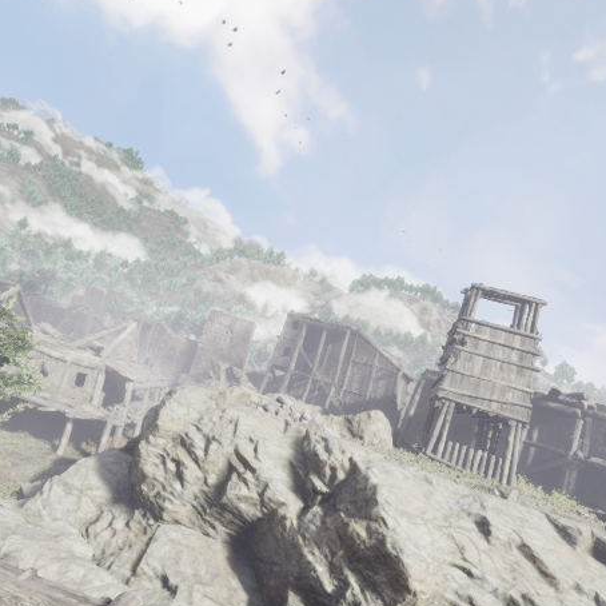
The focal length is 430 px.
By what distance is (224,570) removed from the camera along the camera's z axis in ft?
37.7

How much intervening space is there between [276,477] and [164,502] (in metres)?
3.51

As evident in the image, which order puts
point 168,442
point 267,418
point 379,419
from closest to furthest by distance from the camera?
point 168,442
point 267,418
point 379,419

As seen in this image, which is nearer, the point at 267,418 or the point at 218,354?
the point at 267,418

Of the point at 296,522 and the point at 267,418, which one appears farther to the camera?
the point at 267,418

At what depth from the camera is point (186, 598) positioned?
407 inches

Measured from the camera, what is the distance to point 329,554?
10.3m

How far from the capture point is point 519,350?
19428 mm

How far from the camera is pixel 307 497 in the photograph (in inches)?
475

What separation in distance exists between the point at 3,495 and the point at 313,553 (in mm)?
12585

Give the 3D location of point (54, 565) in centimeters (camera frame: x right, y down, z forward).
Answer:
(-650, 689, 1039)

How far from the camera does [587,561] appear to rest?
475 inches

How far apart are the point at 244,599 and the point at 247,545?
5.12 ft

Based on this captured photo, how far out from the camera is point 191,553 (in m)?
11.6

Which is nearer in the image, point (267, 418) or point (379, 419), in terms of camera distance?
point (267, 418)

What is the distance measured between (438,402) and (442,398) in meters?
0.26

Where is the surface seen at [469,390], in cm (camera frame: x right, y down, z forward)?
(729, 399, 1922)

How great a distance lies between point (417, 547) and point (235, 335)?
45.2m

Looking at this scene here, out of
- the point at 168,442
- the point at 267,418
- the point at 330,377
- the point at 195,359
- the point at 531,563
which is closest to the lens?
the point at 531,563

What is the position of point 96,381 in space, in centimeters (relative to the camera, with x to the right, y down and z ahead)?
(-1328, 516, 2639)

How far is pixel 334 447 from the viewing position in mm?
12768

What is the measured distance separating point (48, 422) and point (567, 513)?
2731 cm

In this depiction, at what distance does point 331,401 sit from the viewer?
40.4 metres
